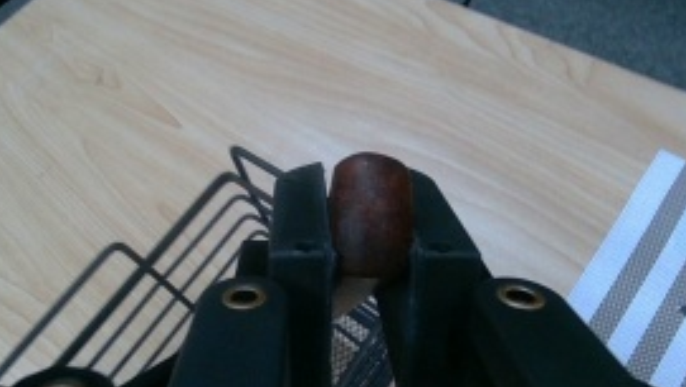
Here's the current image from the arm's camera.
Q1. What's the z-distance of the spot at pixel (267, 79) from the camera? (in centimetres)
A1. 39.3 centimetres

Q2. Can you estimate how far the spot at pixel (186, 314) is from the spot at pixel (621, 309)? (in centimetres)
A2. 23.0 centimetres

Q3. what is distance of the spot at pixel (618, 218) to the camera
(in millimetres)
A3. 314 millimetres

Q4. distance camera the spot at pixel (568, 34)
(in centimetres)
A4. 115.1 centimetres

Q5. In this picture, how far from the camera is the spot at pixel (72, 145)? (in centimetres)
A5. 38.5 centimetres

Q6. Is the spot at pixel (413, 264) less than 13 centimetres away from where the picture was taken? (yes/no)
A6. Yes

